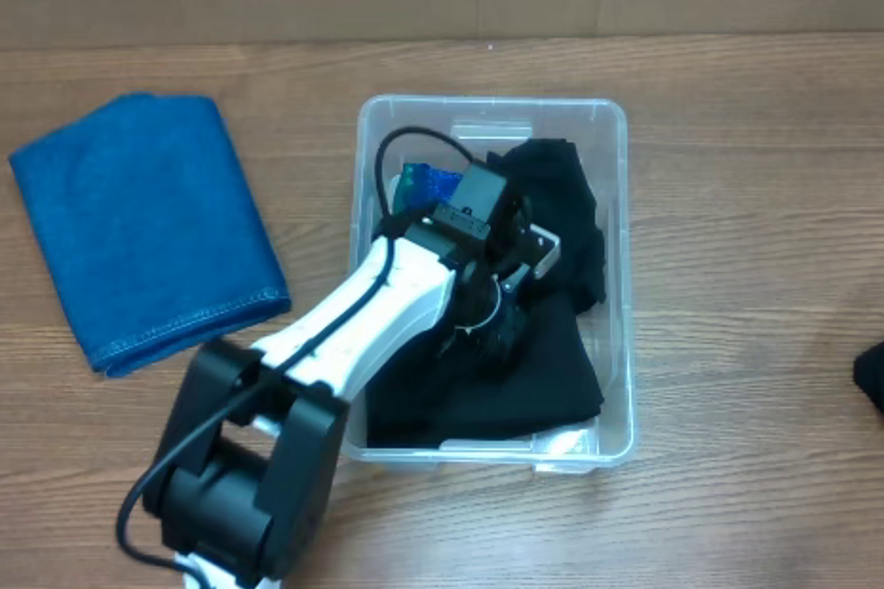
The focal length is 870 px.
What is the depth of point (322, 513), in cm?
53.9
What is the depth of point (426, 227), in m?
0.65
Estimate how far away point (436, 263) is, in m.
0.62
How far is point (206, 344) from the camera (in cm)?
49.1
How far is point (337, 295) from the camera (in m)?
0.56
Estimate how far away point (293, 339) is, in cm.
51.9
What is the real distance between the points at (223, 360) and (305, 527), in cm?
11.1
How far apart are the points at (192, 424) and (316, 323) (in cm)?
9.6
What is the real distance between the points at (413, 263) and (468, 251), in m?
0.05
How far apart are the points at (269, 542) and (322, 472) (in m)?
0.05
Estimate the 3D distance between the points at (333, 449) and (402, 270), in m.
0.16
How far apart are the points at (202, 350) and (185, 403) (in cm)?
3.2
